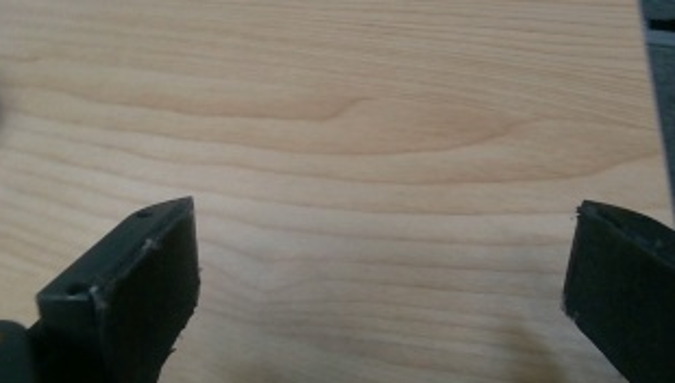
So how far is the point at (242, 96) from the point at (586, 192)?
1: 114 millimeters 2: 27 millimeters 3: 13 millimeters 4: 55 millimeters
1
Determine whether the point at (425, 355) is positioned at a distance of less than 200 millimeters from the camera.
1: Yes 2: No
1
What's the depth to the point at (40, 144)?
1: 76 millimeters 2: 111 millimeters 3: 161 millimeters
3
Estimate the camera's range to the point at (403, 77).
1: 77 millimeters 2: 168 millimeters
2
How distant is the point at (443, 144) from the point at (425, 355)?
1: 41 millimeters 2: 66 millimeters
2
How far back from the lens is the point at (242, 96)?
1: 239 millimeters 2: 118 millimeters 3: 83 millimeters 4: 168 millimeters
4
How far is the point at (443, 144) from where the picture was taken?
1: 495 millimeters 2: 147 millimeters 3: 270 millimeters 4: 80 millimeters
2
Less than 300 millimeters between the lens and the point at (258, 246)?
1: No 2: Yes
2
